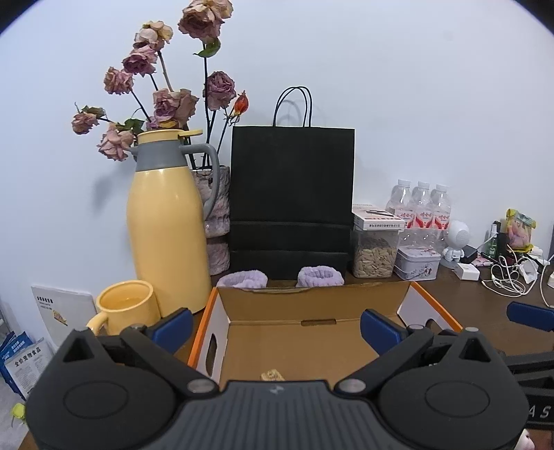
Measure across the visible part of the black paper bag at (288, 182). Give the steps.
Real span ≈ 24.9 cm
Edges: (230, 181), (352, 184)
Span in pixels = √((352 - 230)² + (184 - 181)²) = 122 px
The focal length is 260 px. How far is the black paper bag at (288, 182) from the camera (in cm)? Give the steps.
Distance = focal length × real span / span in pixels = 260 × 24.9 / 122 = 53.1 cm
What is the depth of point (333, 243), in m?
0.543
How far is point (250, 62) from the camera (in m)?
0.506
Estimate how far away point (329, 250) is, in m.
0.548
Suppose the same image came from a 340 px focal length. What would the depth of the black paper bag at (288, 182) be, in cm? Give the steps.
Distance = focal length × real span / span in pixels = 340 × 24.9 / 122 = 69.4 cm
